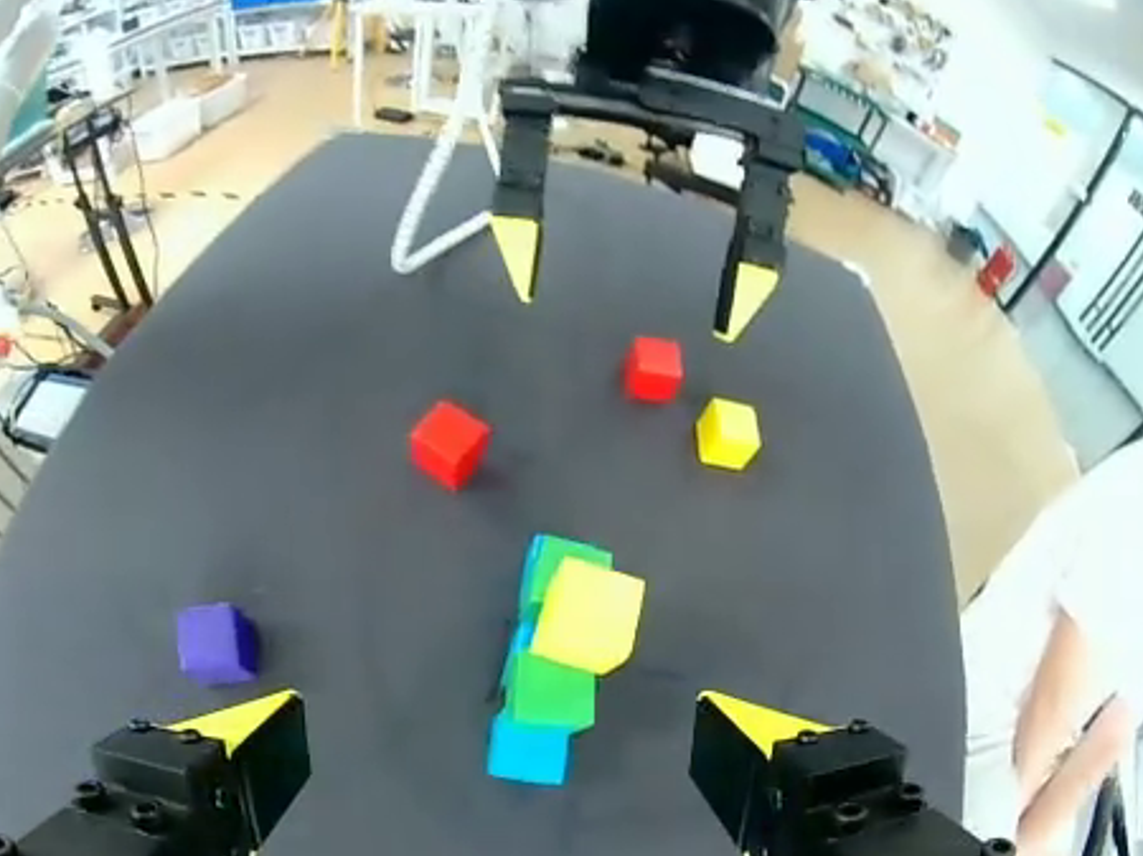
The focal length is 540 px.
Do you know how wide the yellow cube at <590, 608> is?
33 mm, roughly.

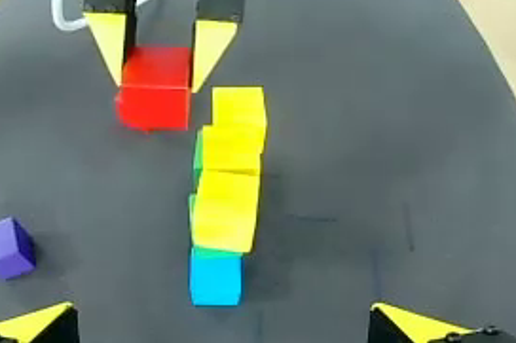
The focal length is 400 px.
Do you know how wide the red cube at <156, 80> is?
30 mm, roughly.

